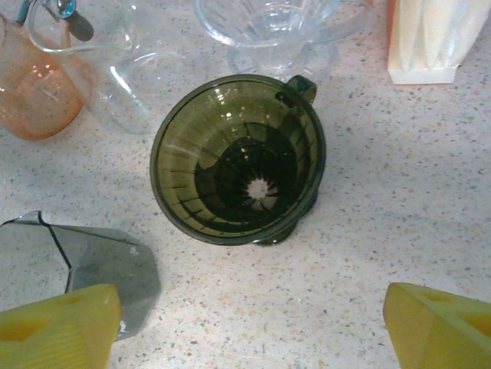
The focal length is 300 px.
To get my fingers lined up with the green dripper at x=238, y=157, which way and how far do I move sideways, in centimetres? Left: 0.9 cm.
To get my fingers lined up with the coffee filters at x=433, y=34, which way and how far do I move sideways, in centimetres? Right: 13.1 cm.
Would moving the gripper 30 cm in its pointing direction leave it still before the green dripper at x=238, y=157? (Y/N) N.
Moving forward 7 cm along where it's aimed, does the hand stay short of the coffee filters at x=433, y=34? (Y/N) Y.
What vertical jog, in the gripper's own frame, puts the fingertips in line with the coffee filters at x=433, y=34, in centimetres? Up: 7.6 cm.
